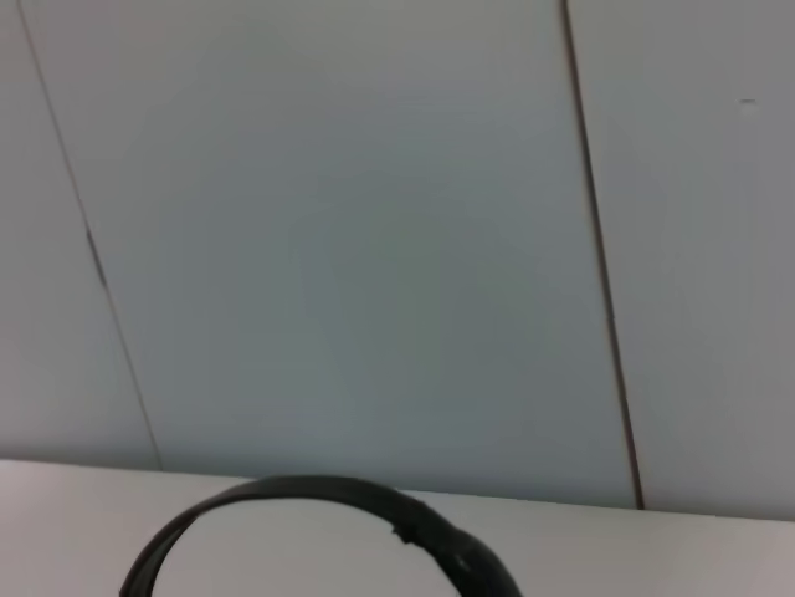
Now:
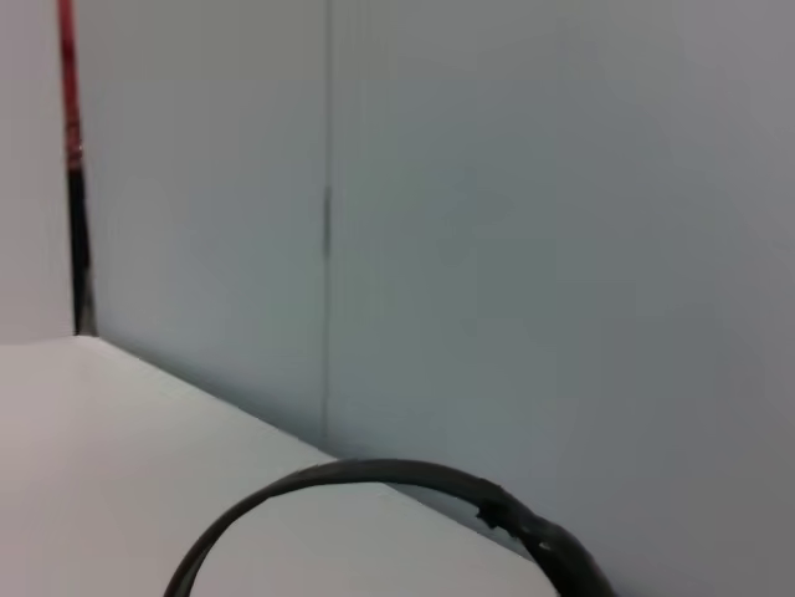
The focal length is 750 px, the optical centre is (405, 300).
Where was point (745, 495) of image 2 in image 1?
[504, 366]
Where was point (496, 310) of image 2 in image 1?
[270, 285]
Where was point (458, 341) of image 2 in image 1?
[249, 325]
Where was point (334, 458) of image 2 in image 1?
[172, 475]
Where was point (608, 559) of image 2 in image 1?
[426, 464]
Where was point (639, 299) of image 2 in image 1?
[377, 235]
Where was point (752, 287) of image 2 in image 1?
[453, 197]
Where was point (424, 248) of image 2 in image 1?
[191, 251]
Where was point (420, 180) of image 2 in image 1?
[167, 191]
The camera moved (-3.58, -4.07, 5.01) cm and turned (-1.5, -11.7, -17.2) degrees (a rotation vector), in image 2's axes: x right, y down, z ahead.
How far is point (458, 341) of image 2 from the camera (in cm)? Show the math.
In image 1: (249, 325)
Lens distortion: small
With the camera's turn undone = (249, 325) rotated by (1.5, 11.7, 17.2) degrees = (405, 282)
Disparity in y = 282 − 341 = -59 px
Pixels from centre = 282 − 300 = -18 px
Depth = (focal length × move down − pixels from centre × move ahead) / disparity = (750 × (-4.07) − (-18) × 5.01) / (-59) = (-3052.5 − (-90.18)) / (-59) = -2962.32 / (-59) = 50.2 cm
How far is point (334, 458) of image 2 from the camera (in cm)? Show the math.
In image 1: (172, 475)
Lens distortion: small
With the camera's turn undone = (172, 475) rotated by (1.5, 11.7, 17.2) degrees = (295, 397)
Disparity in y = 397 − 458 = -61 px
Pixels from centre = 397 − 300 = 97 px
Depth = (focal length × move down − pixels from centre × move ahead) / disparity = (750 × (-4.07) − 97 × 5.01) / (-61) = (-3052.5 − 485.97) / (-61) = -3538.47 / (-61) = 58.0 cm
